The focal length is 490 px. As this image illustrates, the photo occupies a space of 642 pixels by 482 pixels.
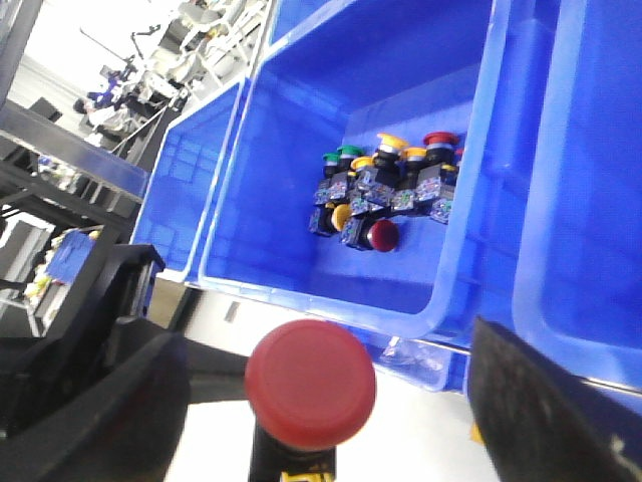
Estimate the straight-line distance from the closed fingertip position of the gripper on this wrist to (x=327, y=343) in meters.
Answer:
0.03

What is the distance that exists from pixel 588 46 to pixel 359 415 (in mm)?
229

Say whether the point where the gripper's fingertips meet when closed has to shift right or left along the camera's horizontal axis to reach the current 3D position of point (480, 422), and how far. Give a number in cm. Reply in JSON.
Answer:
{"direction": "right", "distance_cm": 3.4}

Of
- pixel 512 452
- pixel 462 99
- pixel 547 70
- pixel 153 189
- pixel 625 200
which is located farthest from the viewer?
pixel 153 189

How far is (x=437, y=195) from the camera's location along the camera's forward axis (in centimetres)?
50.9

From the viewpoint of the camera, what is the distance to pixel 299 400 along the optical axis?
0.452ft

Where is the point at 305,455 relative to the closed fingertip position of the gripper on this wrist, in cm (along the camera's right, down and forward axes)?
(-0.7, 4.2, 4.5)

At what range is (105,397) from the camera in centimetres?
8.5

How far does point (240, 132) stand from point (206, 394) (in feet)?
1.70

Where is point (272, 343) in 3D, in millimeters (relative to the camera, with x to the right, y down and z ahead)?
(-16, 34, 147)

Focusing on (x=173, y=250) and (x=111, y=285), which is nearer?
(x=111, y=285)

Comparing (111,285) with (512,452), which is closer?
(512,452)

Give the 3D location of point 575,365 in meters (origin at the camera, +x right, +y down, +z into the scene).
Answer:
(0.104, 0.056, 0.207)

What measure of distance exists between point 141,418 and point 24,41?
3.322 ft

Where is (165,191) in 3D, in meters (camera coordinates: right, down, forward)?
(-0.340, -0.083, 1.049)

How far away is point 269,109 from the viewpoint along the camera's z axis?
69.9cm

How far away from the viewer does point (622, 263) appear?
0.27 meters

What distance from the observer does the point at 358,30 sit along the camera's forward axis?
55.1 centimetres

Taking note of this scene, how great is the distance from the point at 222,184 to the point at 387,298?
292mm

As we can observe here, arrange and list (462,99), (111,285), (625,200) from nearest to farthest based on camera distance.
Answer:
(111,285), (625,200), (462,99)

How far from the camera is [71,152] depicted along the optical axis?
3.290ft

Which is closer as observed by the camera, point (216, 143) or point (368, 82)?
point (368, 82)

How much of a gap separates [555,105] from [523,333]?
11.9 centimetres

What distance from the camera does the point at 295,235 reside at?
70.8 centimetres

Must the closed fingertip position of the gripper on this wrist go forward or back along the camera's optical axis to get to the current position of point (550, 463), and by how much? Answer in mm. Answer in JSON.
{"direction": "back", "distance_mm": 36}

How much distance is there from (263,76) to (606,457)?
2.221 feet

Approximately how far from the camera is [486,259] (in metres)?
0.30
